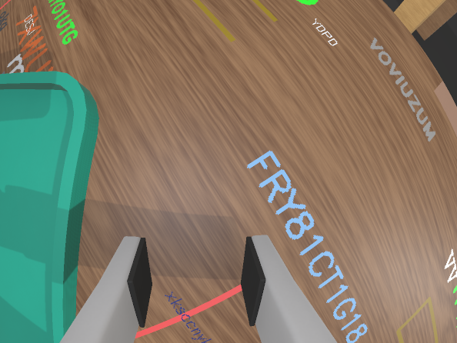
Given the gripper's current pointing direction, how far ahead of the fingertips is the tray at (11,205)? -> Approximately 0.8 inches
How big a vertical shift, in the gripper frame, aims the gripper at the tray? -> Up by 0.4 inches
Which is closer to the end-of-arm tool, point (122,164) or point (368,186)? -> Point (122,164)
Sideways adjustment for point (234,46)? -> Right by 0.7 inches
